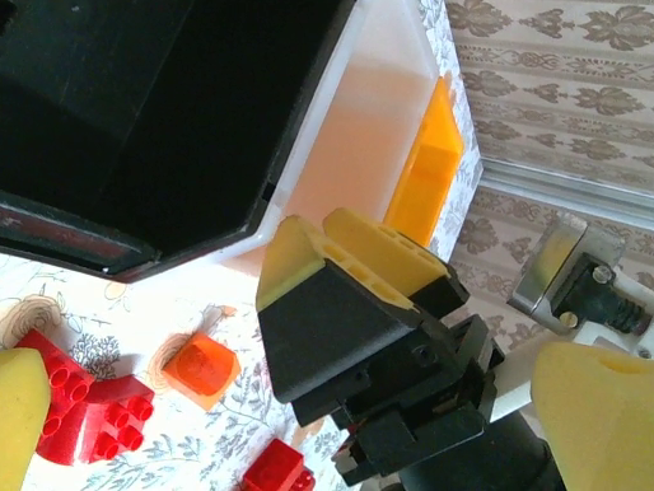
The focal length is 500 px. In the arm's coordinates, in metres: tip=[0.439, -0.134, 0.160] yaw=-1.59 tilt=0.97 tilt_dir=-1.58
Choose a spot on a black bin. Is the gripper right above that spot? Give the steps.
Black bin: at (101, 55)
Spot straight below the gripper: (9, 225)
Offset right in the image ≈ 0.067 m
Offset up in the image ≈ 0.035 m
Image right, in the arm's axes = (cos(yaw), sin(yaw)) = (cos(-1.59), sin(-1.59)) = (-0.019, -1.000)
Image up, in the arm's axes = (-sin(yaw), cos(yaw)) = (1.000, -0.019)
Move = offset right × image right + offset up × image up = 0.067 × (-0.019, -1.000) + 0.035 × (1.000, -0.019) = (0.034, -0.068) m
Target = tip + move = (0.439, -0.134) + (0.034, -0.068) = (0.473, -0.202) m
Length of the move = √(0.034² + (-0.068)²) = 0.076 m
Lined up (within 0.02 m)? 0.076 ≥ 0.02, so no
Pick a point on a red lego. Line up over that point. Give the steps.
Red lego: at (94, 424)
Spot straight below the gripper: (9, 225)
Offset right in the image ≈ 0.021 m
Offset up in the image ≈ -0.127 m
Image right, in the arm's axes = (cos(yaw), sin(yaw)) = (cos(-1.59), sin(-1.59)) = (-0.019, -1.000)
Image up, in the arm's axes = (-sin(yaw), cos(yaw)) = (1.000, -0.019)
Move = offset right × image right + offset up × image up = 0.021 × (-0.019, -1.000) + (-0.127) × (1.000, -0.019) = (-0.127, -0.019) m
Target = tip + move = (0.439, -0.134) + (-0.127, -0.019) = (0.312, -0.153) m
Length of the move = √((-0.127)² + (-0.019)²) = 0.128 m
Lined up before moving (within 0.02 m)? 0.128 ≥ 0.02, so no
